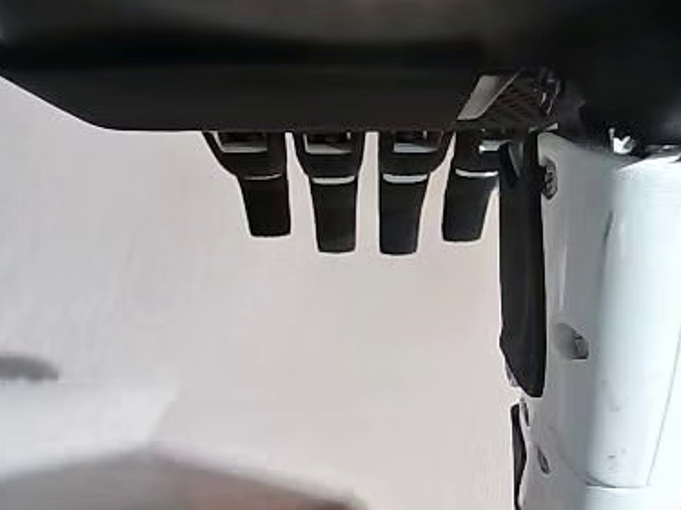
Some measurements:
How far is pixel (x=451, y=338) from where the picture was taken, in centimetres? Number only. 108.8
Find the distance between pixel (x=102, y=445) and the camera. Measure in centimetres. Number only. 62.5
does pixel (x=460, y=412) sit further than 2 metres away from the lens no
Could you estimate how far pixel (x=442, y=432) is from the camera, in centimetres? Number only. 101.6
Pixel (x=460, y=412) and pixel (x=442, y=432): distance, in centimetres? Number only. 7.0
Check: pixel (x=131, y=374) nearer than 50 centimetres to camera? no
